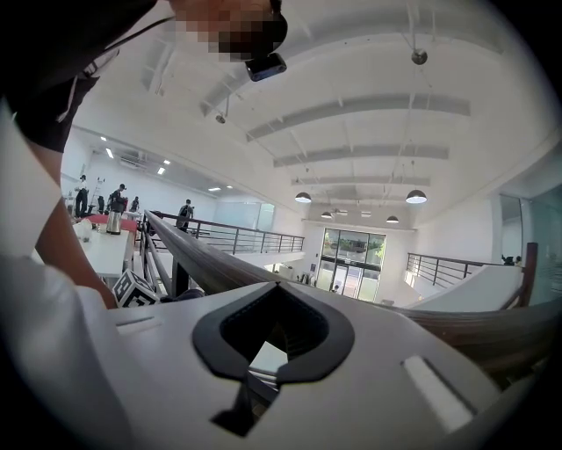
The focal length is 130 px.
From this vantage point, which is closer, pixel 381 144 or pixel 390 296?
pixel 381 144

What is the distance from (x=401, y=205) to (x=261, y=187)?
225.79 inches

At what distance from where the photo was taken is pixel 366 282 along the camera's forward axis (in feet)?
17.672

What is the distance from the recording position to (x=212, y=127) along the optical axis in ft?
8.599

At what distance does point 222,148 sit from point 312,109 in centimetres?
225.7

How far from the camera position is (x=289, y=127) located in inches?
98.85

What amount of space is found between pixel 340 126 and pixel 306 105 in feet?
2.722

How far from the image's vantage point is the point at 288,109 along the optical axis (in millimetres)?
2189

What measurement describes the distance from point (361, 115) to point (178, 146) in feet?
11.653

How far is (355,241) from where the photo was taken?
5.903m

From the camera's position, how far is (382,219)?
5014 millimetres

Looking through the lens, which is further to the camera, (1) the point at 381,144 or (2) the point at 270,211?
(2) the point at 270,211

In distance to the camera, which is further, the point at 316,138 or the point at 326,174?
the point at 326,174

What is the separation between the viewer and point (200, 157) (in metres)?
2.584

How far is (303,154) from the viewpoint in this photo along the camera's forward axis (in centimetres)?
356.0

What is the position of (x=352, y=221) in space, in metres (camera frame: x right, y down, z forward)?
(3.360, -0.120, 5.716)

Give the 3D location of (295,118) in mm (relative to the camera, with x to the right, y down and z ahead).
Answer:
(336, -2207, 2378)

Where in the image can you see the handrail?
(202, 258)
